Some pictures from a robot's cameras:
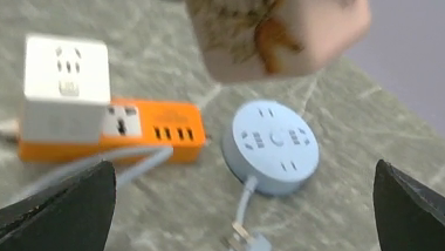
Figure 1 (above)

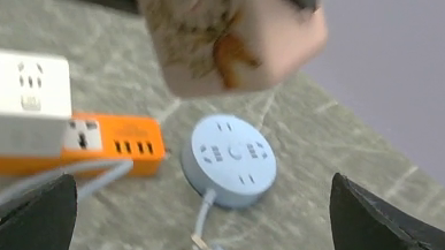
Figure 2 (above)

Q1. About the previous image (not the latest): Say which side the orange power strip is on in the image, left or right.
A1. left

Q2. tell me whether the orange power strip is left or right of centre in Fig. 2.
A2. left

